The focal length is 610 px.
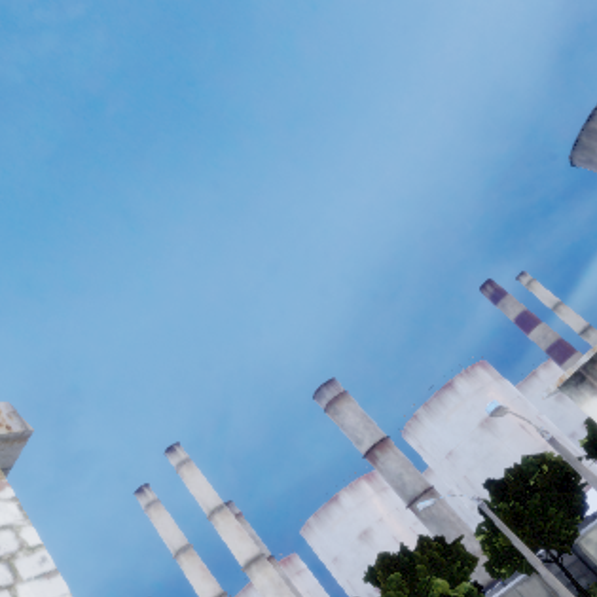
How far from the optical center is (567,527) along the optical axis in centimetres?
3950

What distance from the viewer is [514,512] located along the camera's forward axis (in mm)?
40354

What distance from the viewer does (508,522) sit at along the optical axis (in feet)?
128

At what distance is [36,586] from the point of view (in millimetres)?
4407

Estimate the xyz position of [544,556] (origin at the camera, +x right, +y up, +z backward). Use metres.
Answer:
(18.23, -19.59, -44.07)

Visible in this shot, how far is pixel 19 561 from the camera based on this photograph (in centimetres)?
449

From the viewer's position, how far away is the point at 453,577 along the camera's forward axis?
3577cm

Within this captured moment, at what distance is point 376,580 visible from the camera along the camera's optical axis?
3686cm

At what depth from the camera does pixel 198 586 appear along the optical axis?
57.5 metres

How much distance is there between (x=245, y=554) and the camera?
54.9 metres
